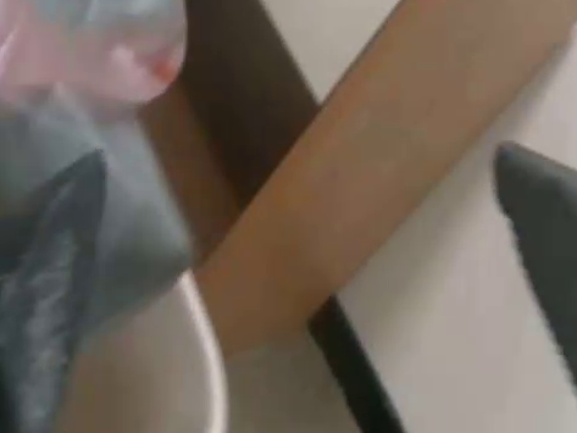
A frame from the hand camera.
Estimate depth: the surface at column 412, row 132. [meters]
0.538
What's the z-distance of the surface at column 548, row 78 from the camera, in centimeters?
64.5
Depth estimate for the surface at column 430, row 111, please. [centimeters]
52.4
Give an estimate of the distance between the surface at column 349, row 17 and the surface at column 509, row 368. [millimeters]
425
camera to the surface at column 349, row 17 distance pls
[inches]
15.7
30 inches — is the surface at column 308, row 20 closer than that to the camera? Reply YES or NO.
YES
